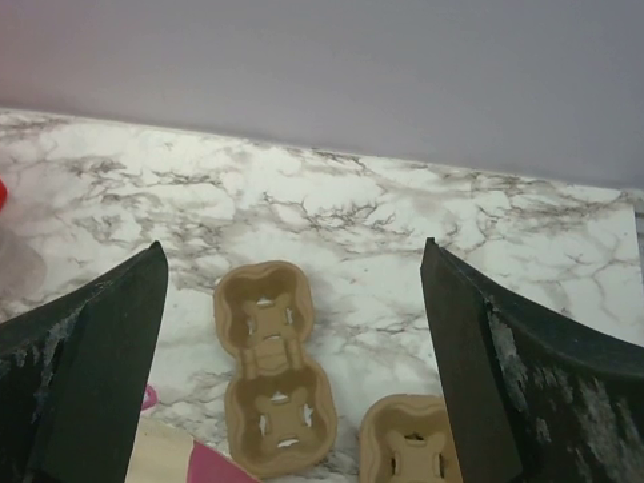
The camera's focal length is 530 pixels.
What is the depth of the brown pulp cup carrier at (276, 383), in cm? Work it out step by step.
Real size ≈ 21.4 cm
Edges: (259, 264), (289, 473)
Apparent size = √((289 - 259)² + (473 - 264)²) = 211 px
Distance = focal length · real size / apparent size = 530 · 21.4 / 211 = 53.8 cm
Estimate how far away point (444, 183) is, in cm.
68.2
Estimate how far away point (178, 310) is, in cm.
61.2
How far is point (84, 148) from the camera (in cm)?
76.1
